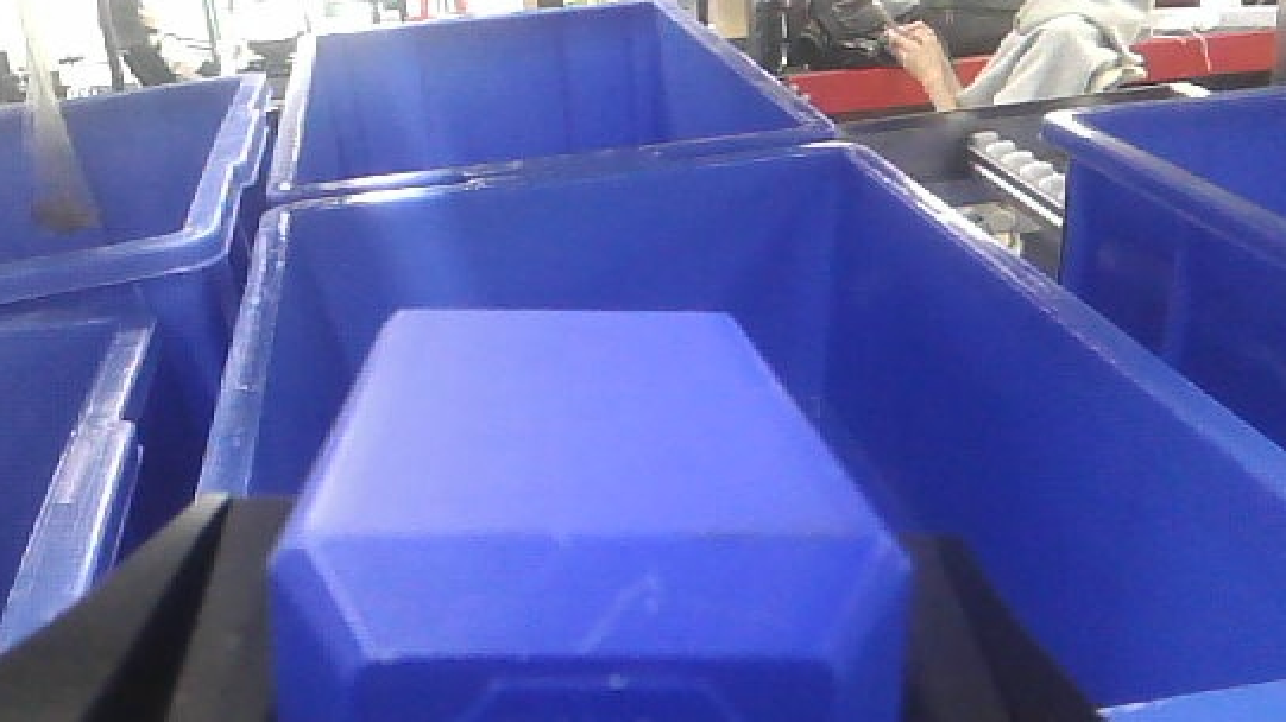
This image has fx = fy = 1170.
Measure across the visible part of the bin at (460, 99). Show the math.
True size ≈ 35.1 cm
Endpoints: (282, 120), (756, 66)
Size in pixels = √((756 − 282)² + (120 − 66)²) = 477 px
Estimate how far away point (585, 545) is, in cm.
7.8
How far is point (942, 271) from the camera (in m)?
0.569
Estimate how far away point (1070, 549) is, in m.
0.479
